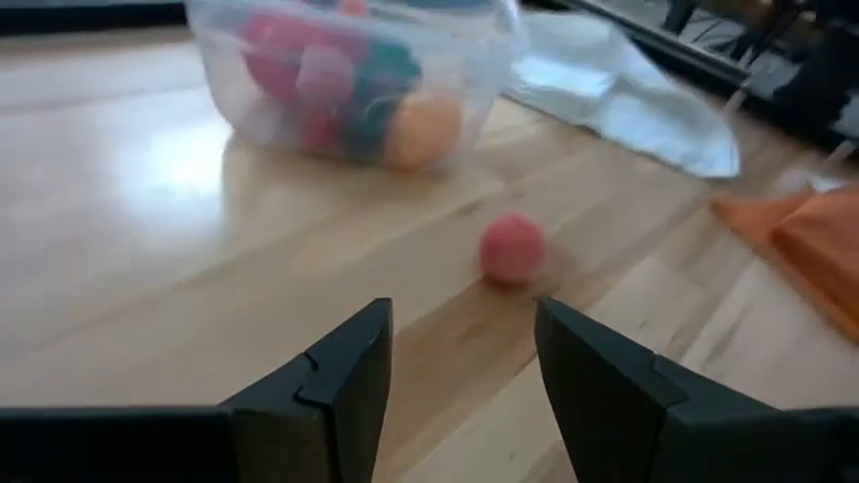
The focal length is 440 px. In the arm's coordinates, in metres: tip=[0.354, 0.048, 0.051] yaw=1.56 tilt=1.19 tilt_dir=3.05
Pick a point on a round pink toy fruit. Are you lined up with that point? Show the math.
Round pink toy fruit: pixel (514, 239)
Spot straight below the gripper: (423, 432)
Gap right in the image ≈ 0.036 m
Gap up in the image ≈ 0.084 m
Image right, in the arm's axes = (cos(yaw), sin(yaw)) = (cos(1.56), sin(1.56)) = (0.011, 1.000)
Image up, in the arm's axes = (-sin(yaw), cos(yaw)) = (-1.000, 0.011)
Move = gap right × image right + gap up × image up = 0.036 × (0.011, 1.000) + 0.084 × (-1.000, 0.011) = (-0.084, 0.037) m
Goal = tip + move = (0.354, 0.048) + (-0.084, 0.037) = (0.270, 0.085) m
Distance to move = √((-0.084)² + 0.037²) = 0.092 m
Lined up (within 0.02 m)? 0.092 ≥ 0.02, so no
